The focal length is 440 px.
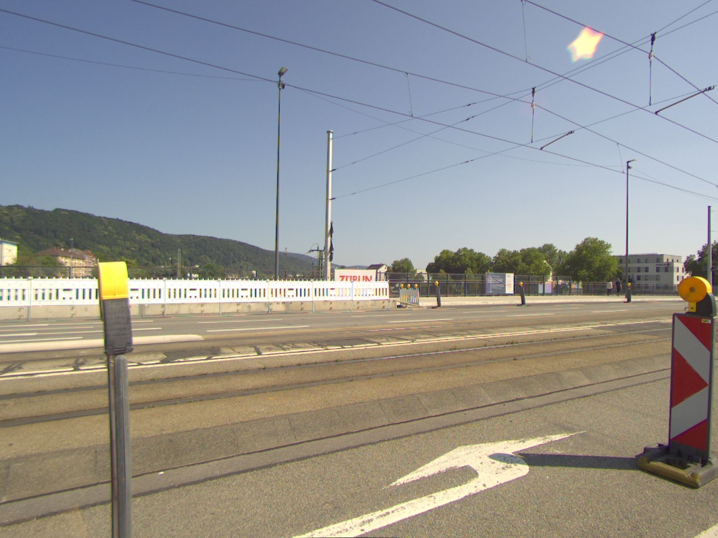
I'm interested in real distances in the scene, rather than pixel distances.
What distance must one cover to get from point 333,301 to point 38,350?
14.8 metres

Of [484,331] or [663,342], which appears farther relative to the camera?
[484,331]

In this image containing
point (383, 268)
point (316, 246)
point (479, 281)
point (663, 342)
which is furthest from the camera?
point (316, 246)

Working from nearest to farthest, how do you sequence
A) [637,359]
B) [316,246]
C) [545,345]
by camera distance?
[637,359], [545,345], [316,246]

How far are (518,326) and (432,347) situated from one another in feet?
13.6

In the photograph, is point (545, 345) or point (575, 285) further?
point (575, 285)

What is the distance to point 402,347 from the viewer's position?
774cm

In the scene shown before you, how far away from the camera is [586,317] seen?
44.6 feet

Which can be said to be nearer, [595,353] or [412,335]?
[595,353]

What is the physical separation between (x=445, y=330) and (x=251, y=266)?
19.9 meters

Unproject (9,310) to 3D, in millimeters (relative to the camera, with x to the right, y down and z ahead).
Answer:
(-11824, 1339, 14795)

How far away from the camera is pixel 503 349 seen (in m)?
7.72

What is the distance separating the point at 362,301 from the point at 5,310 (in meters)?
14.2

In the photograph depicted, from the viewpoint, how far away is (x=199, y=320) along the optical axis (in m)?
14.4

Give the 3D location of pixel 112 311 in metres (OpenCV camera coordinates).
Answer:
(-9.22, 1.54, 16.39)

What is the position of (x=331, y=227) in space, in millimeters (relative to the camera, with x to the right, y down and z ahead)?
(-1596, -2262, 25296)

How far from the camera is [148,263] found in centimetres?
2474

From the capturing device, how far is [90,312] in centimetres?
1603

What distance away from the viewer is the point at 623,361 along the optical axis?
7.05 m

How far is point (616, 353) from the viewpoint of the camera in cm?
739

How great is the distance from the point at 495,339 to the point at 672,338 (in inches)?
202

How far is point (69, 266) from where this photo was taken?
74.9 ft

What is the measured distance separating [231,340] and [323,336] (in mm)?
1858
